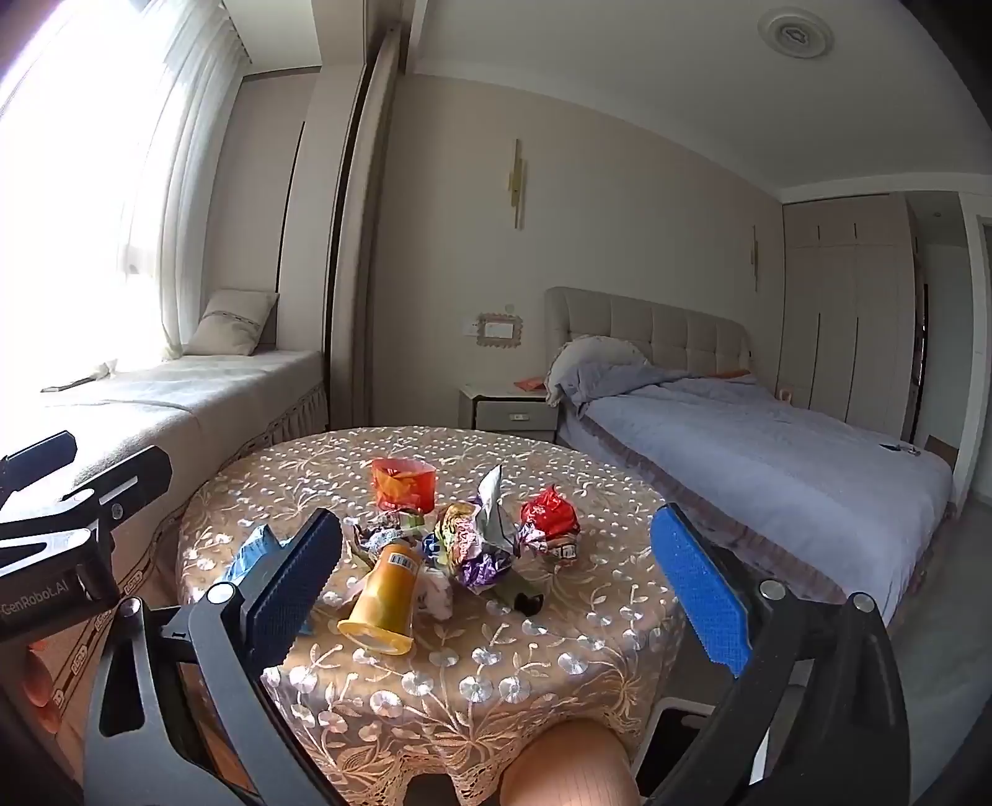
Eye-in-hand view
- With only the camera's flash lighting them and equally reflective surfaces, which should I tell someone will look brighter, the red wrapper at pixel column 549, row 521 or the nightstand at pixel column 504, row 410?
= the red wrapper
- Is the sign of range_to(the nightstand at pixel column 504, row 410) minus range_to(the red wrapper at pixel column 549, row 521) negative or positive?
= positive
